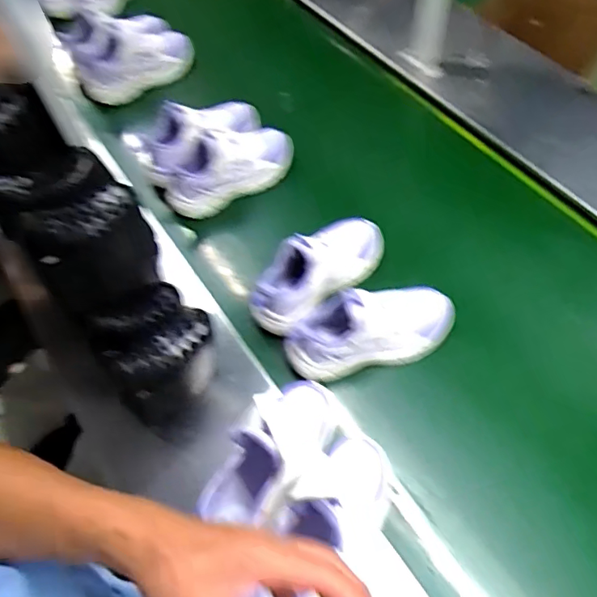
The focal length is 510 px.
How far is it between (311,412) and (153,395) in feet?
0.623

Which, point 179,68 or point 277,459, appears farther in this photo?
point 179,68

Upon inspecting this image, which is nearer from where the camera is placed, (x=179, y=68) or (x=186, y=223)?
(x=186, y=223)

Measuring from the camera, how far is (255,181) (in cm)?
89.5

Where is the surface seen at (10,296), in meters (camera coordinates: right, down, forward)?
(-0.661, -0.005, 1.176)

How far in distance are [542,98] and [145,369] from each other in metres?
0.976

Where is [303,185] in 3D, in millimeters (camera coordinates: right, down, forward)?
(13, -281, 1274)

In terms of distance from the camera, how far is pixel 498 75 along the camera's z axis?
1.024 metres

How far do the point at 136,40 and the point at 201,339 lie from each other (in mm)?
779

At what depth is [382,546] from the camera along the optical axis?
0.582 meters

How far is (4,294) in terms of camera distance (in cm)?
116.9

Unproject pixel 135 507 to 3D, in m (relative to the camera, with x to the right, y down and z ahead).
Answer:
(-0.111, 0.143, 0.350)

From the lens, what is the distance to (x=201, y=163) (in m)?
0.838

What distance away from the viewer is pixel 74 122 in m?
1.012

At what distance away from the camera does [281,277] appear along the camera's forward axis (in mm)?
748

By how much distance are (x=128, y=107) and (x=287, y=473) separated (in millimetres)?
784

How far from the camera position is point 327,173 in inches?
51.25

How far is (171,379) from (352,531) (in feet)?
0.885

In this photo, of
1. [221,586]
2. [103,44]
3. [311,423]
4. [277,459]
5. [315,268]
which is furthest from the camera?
[103,44]

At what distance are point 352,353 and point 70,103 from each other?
2.517 ft

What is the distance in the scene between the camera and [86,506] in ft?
1.124

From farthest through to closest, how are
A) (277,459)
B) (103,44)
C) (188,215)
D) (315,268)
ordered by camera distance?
(103,44)
(188,215)
(315,268)
(277,459)

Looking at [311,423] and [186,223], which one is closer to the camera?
[311,423]
